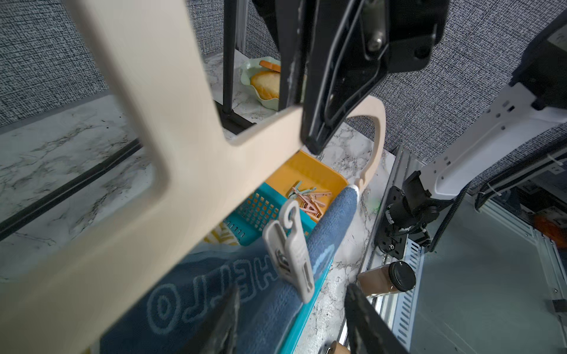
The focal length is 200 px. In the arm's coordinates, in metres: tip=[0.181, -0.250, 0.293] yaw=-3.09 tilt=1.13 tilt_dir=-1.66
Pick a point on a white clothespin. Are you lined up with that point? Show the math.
White clothespin: pixel (291, 254)
Where the gripper would land, going straight down: (281, 297)
Error right in the image ≈ -0.002 m
Error up in the image ≈ 0.013 m
Image right, in the arm's axes = (cos(yaw), sin(yaw)) = (cos(-3.09), sin(-3.09)) = (-0.999, -0.052)
Image up, in the arm's axes = (-sin(yaw), cos(yaw)) = (0.052, -0.999)
Move = error right * image right + error up * image up = -0.002 * (-0.999, -0.052) + 0.013 * (0.052, -0.999) = (0.003, -0.013) m
New position = tip + move = (0.181, -0.250) + (0.003, -0.013) = (0.184, -0.263) m
Length of the move = sqrt(0.003^2 + (-0.013)^2) = 0.013 m
Lined up (within 0.02 m)? 0.013 < 0.02, so yes
